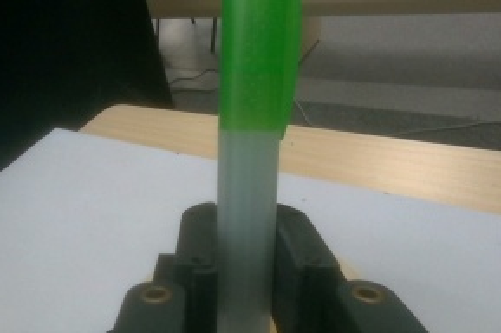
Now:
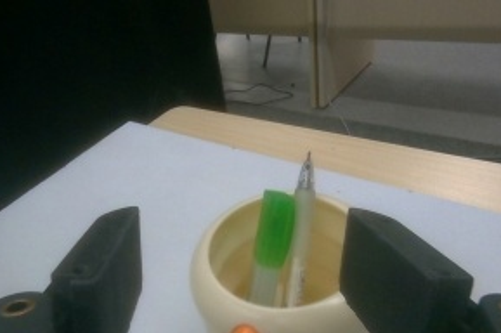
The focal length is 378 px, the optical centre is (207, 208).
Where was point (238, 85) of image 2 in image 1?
[187, 73]
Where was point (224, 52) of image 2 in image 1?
[169, 39]
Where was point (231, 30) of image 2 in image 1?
[172, 15]
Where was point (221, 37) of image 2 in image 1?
[164, 23]
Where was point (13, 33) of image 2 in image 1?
out of view
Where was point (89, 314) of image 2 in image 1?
on the gripper
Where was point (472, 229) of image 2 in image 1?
[464, 237]
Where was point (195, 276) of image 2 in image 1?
out of view
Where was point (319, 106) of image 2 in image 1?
hidden
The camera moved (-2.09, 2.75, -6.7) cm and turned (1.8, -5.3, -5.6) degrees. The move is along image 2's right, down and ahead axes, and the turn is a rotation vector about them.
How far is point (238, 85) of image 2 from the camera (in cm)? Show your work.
In image 1: (187, 73)
Lens distortion: small
Without the rotation = (187, 73) rotated by (-1.8, 5.3, 5.6) degrees = (235, 87)
Shift in x = 235 - 238 = -3 px, too small to triangulate
Depth by eye ~ 221.9 cm
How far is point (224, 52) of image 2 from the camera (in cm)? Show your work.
In image 1: (169, 39)
Lens distortion: small
Without the rotation = (169, 39) rotated by (-1.8, 5.3, 5.6) degrees = (220, 52)
Shift in x = 220 - 224 = -4 px, too small to triangulate
Depth by eye ~ 266.4 cm
